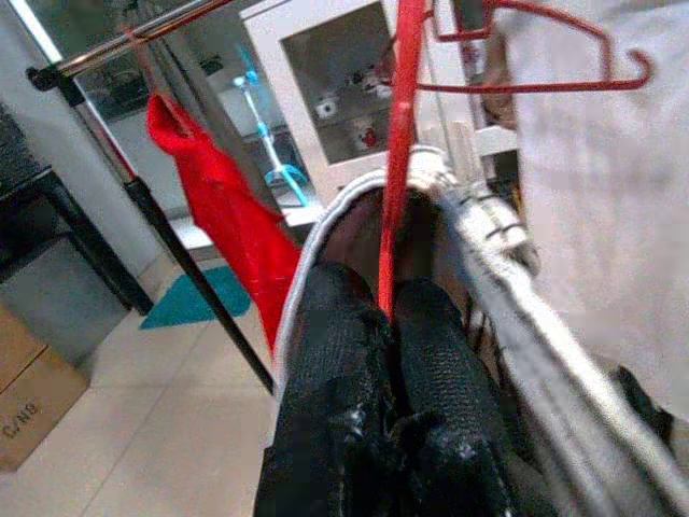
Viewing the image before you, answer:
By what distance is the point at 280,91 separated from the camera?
997 mm

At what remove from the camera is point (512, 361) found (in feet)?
0.282

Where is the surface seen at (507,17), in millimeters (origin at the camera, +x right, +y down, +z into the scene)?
(189, -266, 487)

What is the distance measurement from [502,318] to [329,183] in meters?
1.045

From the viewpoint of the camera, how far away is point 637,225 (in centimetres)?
50.7

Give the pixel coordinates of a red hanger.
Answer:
[401, 162]

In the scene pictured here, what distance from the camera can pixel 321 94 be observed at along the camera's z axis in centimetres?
105.1

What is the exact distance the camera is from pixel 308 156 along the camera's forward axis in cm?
108.0

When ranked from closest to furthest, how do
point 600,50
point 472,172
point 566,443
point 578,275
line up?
1. point 566,443
2. point 600,50
3. point 578,275
4. point 472,172

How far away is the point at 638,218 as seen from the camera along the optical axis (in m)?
0.501

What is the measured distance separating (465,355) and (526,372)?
2.6 centimetres

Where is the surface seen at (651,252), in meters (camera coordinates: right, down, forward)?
(0.368, -0.002, 0.508)

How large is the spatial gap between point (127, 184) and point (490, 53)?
52.7cm

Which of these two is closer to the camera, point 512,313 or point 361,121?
point 512,313

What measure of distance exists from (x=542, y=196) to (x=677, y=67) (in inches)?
8.66

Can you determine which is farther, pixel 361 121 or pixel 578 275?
pixel 361 121

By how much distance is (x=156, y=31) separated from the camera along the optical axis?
19.58 inches

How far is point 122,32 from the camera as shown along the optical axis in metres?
0.500
